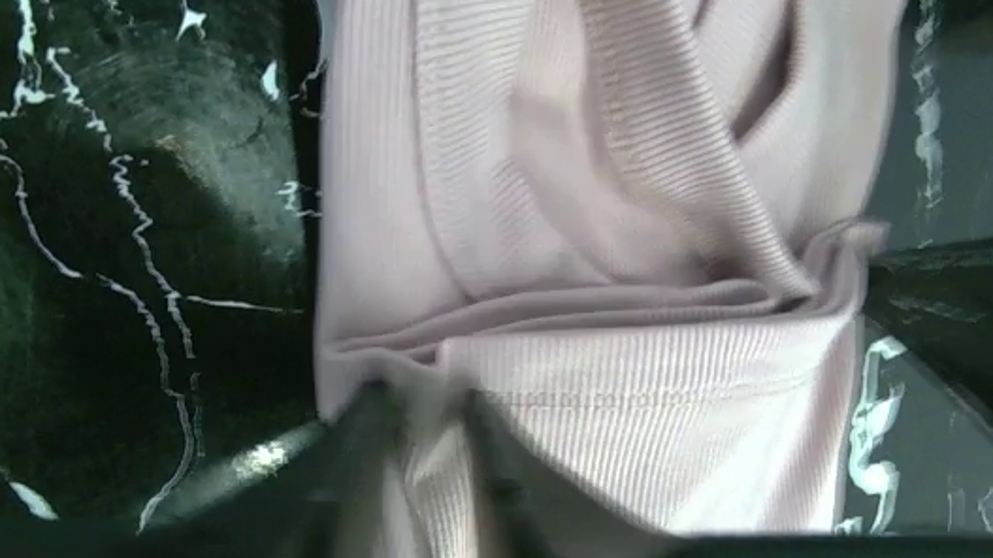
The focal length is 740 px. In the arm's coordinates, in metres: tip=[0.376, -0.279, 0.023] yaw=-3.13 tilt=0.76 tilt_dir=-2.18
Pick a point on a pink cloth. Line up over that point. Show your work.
Pink cloth: pixel (615, 98)
Going straight down, the gripper lands at: (410, 400)
Offset right in the picture ≈ 0.051 m
Offset up in the picture ≈ 0.061 m
Picture right, in the arm's axes = (cos(yaw), sin(yaw)) = (cos(-3.13), sin(-3.13)) = (-1.000, -0.012)
Picture up, in the arm's axes = (-sin(yaw), cos(yaw)) = (0.012, -1.000)
Move = offset right × picture right + offset up × picture up = 0.051 × (-1.000, -0.012) + 0.061 × (0.012, -1.000) = (-0.050, -0.062) m
Target = tip + move = (0.376, -0.279) + (-0.050, -0.062) = (0.326, -0.341) m
Length of the move = √((-0.050)² + (-0.062)²) = 0.080 m
Already lined up (within 0.02 m)? 0.080 ≥ 0.02, so no
